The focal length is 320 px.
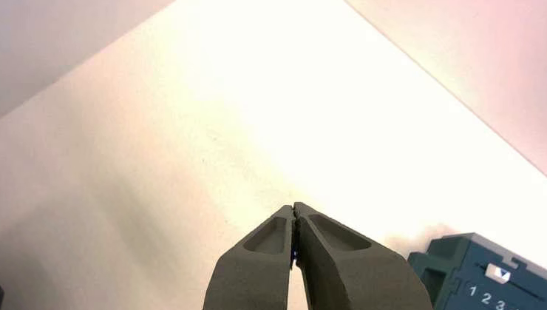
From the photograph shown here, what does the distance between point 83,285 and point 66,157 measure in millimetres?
193

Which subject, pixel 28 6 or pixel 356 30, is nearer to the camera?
pixel 28 6

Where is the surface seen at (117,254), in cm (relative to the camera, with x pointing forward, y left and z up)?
(43.7, 21.9, -13.9)

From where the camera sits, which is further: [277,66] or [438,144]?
[277,66]

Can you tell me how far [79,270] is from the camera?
1.417ft

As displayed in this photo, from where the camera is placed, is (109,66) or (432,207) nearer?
(432,207)

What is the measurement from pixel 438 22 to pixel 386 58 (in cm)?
11.2

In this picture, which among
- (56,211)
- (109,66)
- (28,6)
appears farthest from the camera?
(109,66)

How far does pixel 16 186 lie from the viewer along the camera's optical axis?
18.47 inches

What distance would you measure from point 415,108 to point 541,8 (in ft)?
0.65

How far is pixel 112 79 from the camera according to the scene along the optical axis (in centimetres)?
52.2

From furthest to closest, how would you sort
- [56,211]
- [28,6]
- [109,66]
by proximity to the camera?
[109,66] → [56,211] → [28,6]

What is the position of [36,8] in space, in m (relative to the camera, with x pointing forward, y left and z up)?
(0.418, 0.314, 0.194)

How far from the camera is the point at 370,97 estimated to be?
1.687 feet

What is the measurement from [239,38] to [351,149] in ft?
0.90

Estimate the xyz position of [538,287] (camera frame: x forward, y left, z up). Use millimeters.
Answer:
(336, -290, -145)

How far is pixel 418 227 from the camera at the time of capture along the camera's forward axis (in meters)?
0.44

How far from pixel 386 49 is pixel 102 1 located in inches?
18.08

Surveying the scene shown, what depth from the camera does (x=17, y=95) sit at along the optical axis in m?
0.49

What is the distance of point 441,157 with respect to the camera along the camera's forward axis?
18.75 inches

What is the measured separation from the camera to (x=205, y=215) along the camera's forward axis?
0.45 meters

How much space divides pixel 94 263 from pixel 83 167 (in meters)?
0.14

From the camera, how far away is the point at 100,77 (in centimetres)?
52.3
